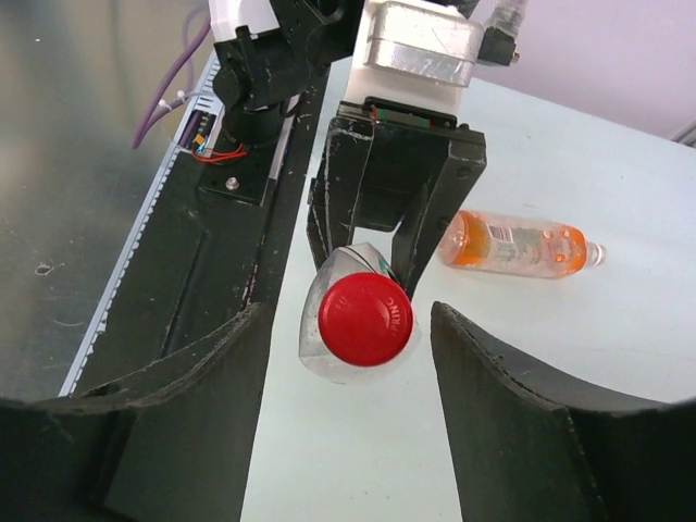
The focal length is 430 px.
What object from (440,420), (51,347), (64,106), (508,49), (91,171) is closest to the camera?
(508,49)

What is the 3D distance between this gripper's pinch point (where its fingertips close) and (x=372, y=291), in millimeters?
14

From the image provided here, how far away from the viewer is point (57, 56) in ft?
1.691

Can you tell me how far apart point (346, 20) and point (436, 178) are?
142mm

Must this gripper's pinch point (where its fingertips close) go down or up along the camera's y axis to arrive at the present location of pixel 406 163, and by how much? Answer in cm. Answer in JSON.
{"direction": "up", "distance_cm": 7.2}

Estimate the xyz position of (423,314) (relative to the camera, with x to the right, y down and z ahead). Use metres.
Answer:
(0.079, 0.058, 0.478)

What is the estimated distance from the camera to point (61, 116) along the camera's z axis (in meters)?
0.478

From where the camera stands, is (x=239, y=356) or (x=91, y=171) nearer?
(x=239, y=356)

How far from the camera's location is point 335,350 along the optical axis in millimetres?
139

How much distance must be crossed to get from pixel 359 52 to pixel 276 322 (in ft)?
0.969

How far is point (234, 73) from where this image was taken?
0.403 m

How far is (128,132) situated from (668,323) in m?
0.726

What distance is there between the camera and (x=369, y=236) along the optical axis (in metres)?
0.522

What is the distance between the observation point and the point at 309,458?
383 mm

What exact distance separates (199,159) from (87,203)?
0.126 metres

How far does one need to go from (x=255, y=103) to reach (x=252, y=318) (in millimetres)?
351

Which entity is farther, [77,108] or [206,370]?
[77,108]

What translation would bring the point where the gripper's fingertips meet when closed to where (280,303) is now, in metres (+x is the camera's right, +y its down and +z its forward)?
(-0.075, 0.025, 0.295)

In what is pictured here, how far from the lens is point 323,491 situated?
0.374 m

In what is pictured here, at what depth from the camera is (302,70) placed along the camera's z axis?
16.73 inches

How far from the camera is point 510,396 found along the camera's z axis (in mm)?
73

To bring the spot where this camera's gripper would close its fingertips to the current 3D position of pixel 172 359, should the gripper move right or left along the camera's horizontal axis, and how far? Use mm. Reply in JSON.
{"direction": "left", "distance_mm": 39}

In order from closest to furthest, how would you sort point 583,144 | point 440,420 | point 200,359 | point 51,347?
point 200,359
point 51,347
point 440,420
point 583,144

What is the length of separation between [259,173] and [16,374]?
0.302 metres

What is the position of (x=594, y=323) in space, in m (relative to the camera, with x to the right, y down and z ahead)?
(0.304, 0.076, 0.532)

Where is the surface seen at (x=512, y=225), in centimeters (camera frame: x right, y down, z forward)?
(18.9, -4.5, 50.2)

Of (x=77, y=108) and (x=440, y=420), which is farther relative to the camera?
(x=77, y=108)
